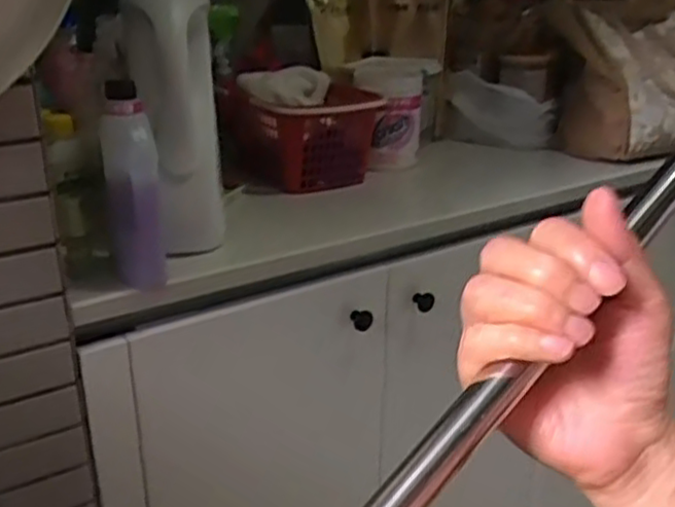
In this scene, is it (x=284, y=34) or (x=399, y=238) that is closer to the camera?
(x=399, y=238)

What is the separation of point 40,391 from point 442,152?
754 millimetres

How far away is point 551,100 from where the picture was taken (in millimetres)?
1169

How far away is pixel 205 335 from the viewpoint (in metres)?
0.775

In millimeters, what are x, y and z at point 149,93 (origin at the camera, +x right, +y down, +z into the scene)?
(-197, -168, 752)

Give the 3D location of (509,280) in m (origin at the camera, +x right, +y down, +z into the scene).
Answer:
(0.068, 0.011, 0.290)

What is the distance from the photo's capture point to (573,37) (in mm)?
1124

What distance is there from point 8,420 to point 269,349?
0.286m

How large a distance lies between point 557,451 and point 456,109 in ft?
3.304

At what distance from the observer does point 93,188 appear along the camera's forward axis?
815mm

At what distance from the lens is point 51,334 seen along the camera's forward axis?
0.676 meters

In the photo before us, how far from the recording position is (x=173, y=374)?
0.769m

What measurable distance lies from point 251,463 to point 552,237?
2.079ft

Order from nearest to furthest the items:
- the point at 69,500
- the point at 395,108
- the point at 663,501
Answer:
the point at 663,501
the point at 69,500
the point at 395,108

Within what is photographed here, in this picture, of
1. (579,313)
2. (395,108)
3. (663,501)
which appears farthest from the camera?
(395,108)

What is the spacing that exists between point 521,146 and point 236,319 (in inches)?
25.94

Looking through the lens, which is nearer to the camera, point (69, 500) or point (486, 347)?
point (486, 347)

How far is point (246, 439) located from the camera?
2.747 ft

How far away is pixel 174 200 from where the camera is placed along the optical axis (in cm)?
75.9

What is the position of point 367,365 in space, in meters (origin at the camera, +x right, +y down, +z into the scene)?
(0.038, 0.139, 0.901)

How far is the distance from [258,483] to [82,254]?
0.345 m

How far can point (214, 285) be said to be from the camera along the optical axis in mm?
769

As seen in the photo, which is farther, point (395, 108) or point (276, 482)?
point (395, 108)
